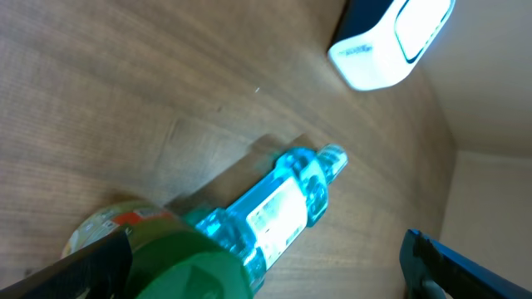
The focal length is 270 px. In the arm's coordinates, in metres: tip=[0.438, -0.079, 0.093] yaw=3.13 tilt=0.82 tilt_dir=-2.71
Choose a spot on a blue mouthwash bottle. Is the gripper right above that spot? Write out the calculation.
Blue mouthwash bottle: pixel (255, 228)
Where the gripper would land: (146, 184)
Gap right in the image ≈ 0.065 m
Gap up in the image ≈ -0.038 m
Image right, in the arm's axes = (cos(yaw), sin(yaw)) = (cos(3.13), sin(3.13)) = (-1.000, 0.012)
Image up, in the arm's axes = (-sin(yaw), cos(yaw)) = (-0.012, -1.000)
Move = gap right × image right + gap up × image up = 0.065 × (-1.000, 0.012) + (-0.038) × (-0.012, -1.000) = (-0.065, 0.039) m
Target = tip + move = (0.438, -0.079) + (-0.065, 0.039) = (0.373, -0.040) m
Distance to move = √((-0.065)² + 0.039²) = 0.076 m
Lined up (within 0.02 m)? 0.076 ≥ 0.02, so no
